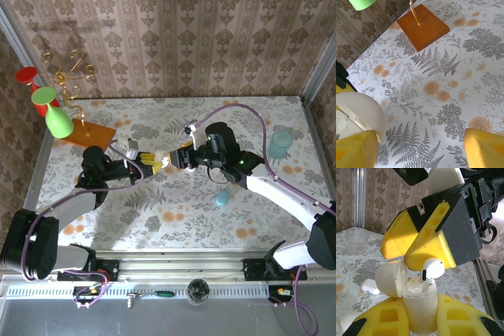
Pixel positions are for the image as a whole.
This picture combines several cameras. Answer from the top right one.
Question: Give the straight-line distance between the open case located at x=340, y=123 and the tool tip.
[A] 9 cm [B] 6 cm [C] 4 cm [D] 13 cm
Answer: B

